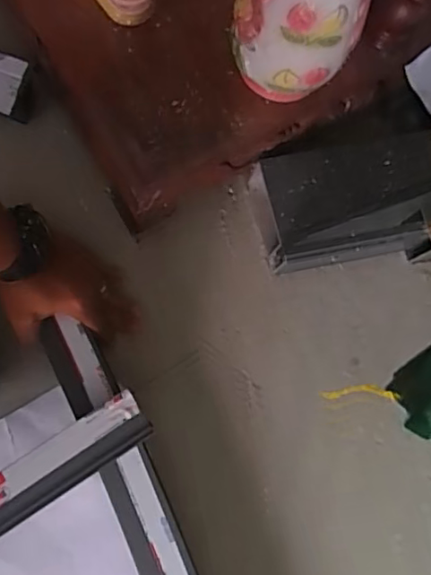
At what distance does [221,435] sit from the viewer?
2.114 feet

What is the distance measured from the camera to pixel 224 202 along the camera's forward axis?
70.1 cm

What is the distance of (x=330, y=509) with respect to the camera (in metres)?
0.638

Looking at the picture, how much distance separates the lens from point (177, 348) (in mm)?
659

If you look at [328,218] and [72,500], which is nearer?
[72,500]

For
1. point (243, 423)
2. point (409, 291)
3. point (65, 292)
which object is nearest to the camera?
point (65, 292)

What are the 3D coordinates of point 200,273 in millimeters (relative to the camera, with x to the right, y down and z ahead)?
(-20, -17, 685)

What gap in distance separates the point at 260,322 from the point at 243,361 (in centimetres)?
5.1

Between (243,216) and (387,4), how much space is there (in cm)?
26.5

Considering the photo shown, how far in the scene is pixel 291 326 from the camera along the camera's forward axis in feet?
2.245

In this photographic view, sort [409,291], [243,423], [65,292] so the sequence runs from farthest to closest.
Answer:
1. [409,291]
2. [243,423]
3. [65,292]

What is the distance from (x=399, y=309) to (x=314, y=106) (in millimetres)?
255

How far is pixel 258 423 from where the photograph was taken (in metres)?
0.652

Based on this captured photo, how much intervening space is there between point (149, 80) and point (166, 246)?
0.642 feet

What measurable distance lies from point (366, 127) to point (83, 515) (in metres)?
0.583

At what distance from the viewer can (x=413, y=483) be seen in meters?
0.666

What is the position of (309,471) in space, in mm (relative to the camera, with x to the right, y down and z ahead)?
(99, 198, 646)

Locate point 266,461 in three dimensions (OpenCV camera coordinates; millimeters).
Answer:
(53, 189, 644)

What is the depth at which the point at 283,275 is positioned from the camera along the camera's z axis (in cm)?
69.7

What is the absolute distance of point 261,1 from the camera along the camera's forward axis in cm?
50.4

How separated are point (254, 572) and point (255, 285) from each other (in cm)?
30.7

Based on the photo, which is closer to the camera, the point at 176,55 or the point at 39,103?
the point at 176,55

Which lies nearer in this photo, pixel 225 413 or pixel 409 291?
pixel 225 413
